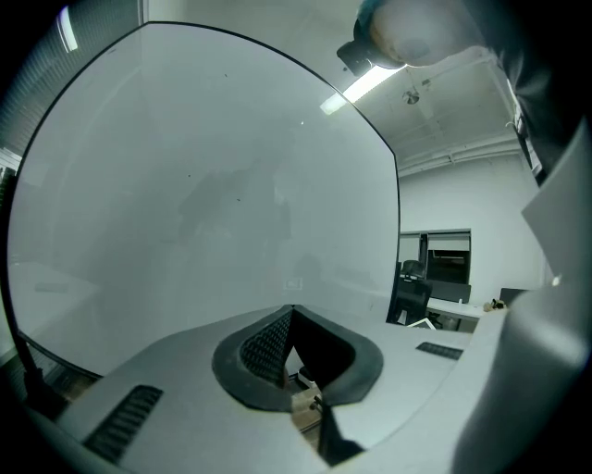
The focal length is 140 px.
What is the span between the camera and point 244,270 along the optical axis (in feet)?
0.640

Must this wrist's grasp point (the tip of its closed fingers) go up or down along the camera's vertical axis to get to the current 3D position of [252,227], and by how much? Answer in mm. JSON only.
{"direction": "up", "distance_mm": 67}

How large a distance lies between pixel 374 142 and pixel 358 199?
0.310 metres

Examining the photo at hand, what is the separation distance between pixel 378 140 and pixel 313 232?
545 millimetres

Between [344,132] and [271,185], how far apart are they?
30.4cm

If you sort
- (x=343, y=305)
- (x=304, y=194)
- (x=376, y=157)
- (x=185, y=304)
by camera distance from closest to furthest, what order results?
(x=185, y=304), (x=304, y=194), (x=343, y=305), (x=376, y=157)

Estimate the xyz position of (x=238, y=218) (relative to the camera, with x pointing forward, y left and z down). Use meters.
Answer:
(0.191, 0.082, -0.027)

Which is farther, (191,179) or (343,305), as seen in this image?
(343,305)

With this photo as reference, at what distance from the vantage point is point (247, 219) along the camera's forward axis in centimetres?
19.9

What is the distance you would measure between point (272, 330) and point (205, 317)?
0.490 ft

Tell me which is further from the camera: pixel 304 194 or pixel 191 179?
pixel 304 194

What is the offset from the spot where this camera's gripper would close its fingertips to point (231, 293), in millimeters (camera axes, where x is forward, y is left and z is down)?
(74, 100, 28)

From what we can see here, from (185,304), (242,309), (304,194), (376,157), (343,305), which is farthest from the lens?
(376,157)

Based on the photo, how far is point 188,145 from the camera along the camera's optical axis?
149 millimetres

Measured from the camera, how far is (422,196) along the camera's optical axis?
1877mm

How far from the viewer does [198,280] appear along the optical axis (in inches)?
6.30

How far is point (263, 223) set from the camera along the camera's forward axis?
211mm

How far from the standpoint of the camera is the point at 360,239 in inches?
13.88

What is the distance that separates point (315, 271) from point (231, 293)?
15.7 centimetres

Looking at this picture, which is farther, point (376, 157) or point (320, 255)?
point (376, 157)

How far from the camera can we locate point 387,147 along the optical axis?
1.678 ft

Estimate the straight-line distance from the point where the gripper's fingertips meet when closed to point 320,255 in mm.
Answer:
171

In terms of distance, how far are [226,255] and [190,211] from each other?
7.7 cm

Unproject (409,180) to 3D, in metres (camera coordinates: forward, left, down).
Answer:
(2.018, -2.062, -1.006)

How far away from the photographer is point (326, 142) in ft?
0.955

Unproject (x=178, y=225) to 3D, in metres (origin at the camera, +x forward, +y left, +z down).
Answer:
(0.149, 0.149, -0.014)

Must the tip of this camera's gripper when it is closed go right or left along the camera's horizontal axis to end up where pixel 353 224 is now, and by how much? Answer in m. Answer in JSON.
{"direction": "right", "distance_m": 0.140}
